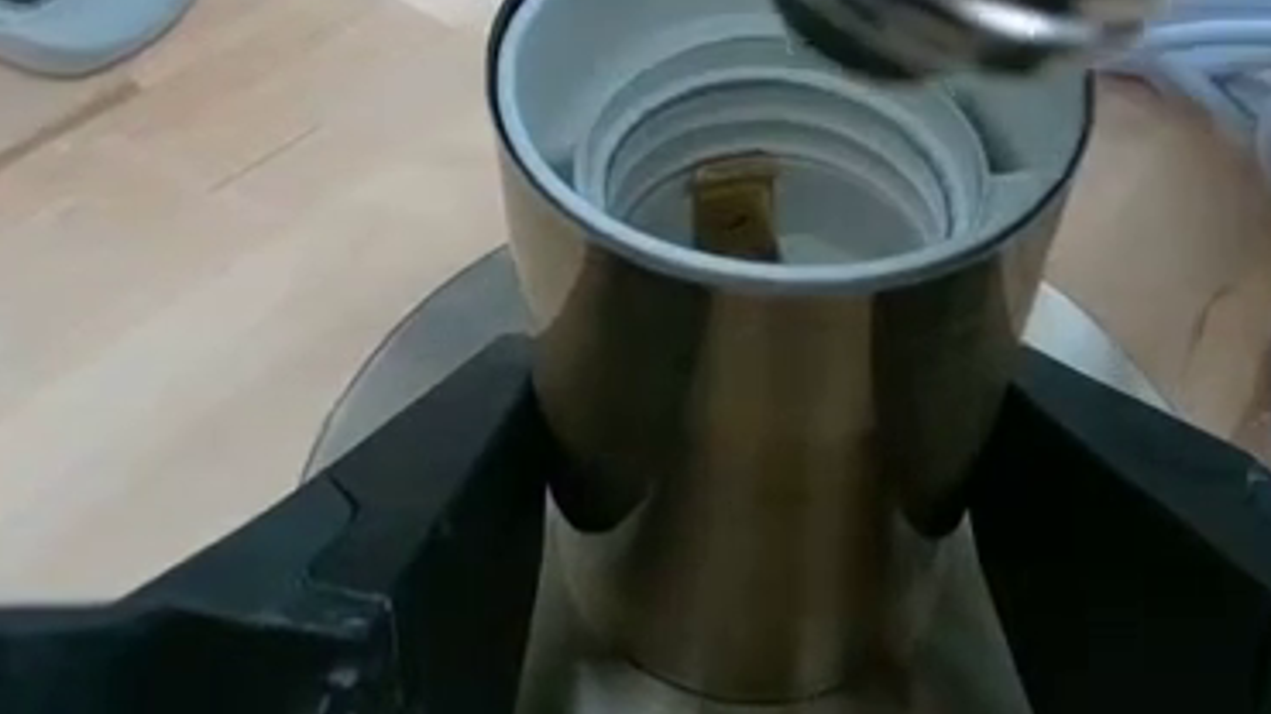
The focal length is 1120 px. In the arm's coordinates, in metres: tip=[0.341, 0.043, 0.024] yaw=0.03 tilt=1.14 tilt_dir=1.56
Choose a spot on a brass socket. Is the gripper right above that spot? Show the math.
Brass socket: at (760, 382)
Going straight down, the gripper lands at: (760, 396)
Error right in the picture ≈ -0.006 m
Error up in the picture ≈ -0.021 m
Picture right, in the arm's axes = (cos(yaw), sin(yaw)) = (cos(0.03), sin(0.03)) = (1.000, 0.030)
Picture up, in the arm's axes = (-sin(yaw), cos(yaw)) = (-0.030, 1.000)
Move = error right · picture right + error up · picture up = -0.006 · (1.000, 0.030) + (-0.021) · (-0.030, 1.000) = (-0.005, -0.021) m
New position = tip + move = (0.341, 0.043) + (-0.005, -0.021) = (0.336, 0.022) m
Length of the move = √((-0.005)² + (-0.021)²) = 0.022 m
Lined up (within 0.02 m)? 0.022 ≥ 0.02, so no
